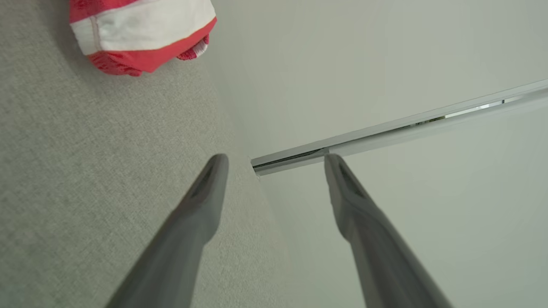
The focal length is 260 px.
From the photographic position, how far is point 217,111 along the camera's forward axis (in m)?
0.38

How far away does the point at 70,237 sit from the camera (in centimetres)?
15.1

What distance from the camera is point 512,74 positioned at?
0.64 m

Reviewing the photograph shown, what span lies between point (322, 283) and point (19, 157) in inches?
46.92

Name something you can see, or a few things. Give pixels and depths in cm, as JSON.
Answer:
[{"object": "garment", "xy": [137, 19], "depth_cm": 16.3}]

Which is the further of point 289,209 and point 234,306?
point 289,209

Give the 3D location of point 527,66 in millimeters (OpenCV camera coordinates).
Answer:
(668, -230, 624)

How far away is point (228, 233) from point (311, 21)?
552 mm

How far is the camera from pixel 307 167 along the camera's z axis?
0.86 m

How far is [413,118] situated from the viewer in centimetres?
73.5

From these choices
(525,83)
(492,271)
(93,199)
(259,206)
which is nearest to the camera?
(93,199)

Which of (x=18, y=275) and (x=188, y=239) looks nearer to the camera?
(x=188, y=239)

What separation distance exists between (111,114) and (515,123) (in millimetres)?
973

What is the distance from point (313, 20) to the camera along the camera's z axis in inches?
24.80

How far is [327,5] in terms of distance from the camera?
609 millimetres

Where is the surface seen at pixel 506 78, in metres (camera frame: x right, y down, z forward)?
(0.625, -0.202, 0.646)

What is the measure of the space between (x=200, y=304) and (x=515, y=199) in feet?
3.46

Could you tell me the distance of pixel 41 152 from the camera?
0.479 feet
